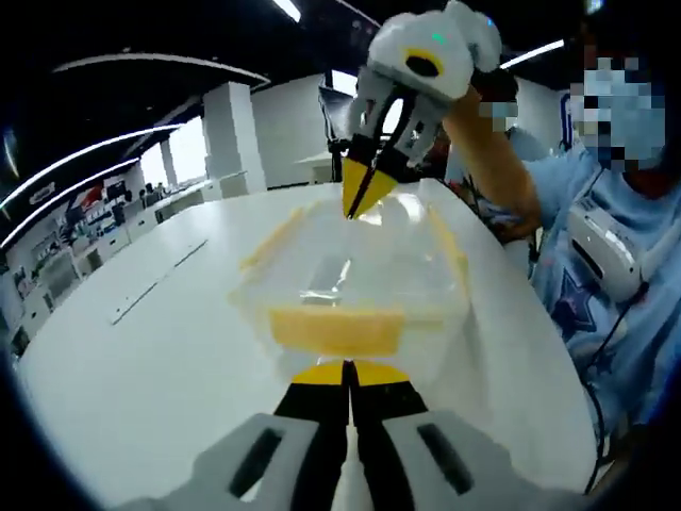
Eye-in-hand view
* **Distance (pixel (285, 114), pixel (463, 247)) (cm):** 494.5
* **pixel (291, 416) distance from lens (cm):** 5.5
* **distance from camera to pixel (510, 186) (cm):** 24.7
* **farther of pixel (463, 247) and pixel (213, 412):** pixel (463, 247)
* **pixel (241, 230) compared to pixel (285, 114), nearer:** pixel (241, 230)
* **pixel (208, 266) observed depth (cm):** 32.1
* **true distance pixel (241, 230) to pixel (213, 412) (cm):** 40.3
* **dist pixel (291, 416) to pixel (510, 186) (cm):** 34.7
